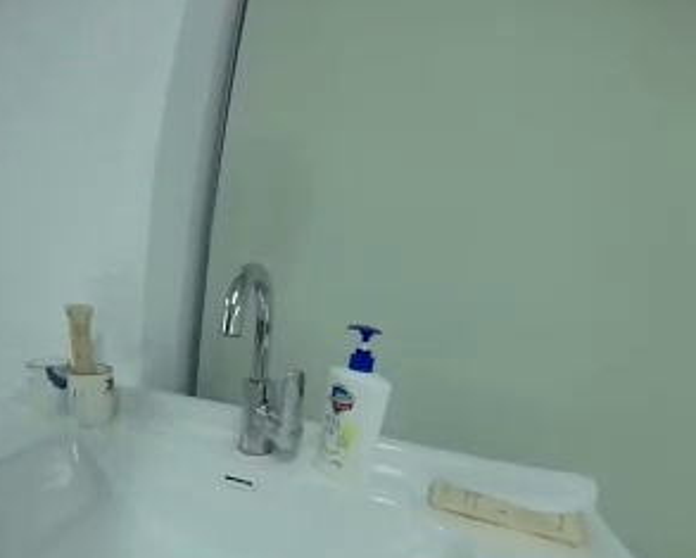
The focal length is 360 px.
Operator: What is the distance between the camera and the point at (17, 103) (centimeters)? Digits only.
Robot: 64.0
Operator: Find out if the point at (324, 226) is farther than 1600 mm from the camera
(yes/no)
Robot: No.
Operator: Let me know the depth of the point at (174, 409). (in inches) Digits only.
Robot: 20.1
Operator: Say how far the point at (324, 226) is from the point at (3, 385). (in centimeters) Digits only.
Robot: 82.8
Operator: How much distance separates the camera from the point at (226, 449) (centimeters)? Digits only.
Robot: 44.3
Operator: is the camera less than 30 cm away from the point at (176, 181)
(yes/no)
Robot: No.
